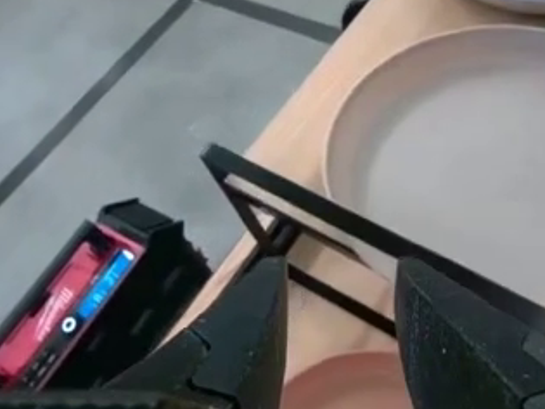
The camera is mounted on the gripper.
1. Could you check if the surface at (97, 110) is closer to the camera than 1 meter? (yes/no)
no
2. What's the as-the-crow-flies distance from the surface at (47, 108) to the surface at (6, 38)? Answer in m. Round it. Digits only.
0.5
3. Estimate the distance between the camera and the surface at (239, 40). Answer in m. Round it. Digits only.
1.9
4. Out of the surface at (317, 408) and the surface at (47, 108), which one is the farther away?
surface at (47, 108)
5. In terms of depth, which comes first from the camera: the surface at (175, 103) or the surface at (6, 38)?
surface at (175, 103)
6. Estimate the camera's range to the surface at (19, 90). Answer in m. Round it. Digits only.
2.1
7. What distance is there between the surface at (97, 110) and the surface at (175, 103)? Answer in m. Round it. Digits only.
0.3
